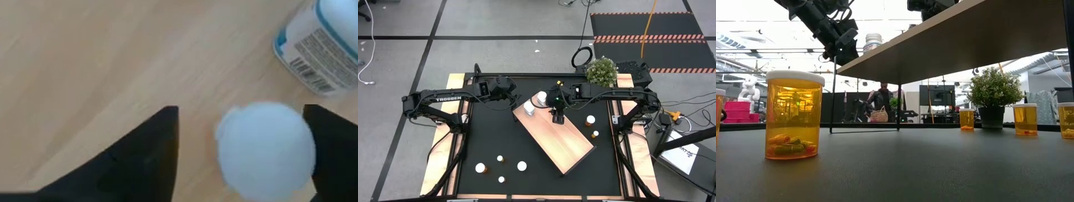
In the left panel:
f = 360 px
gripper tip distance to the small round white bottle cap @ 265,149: 2.1 centimeters
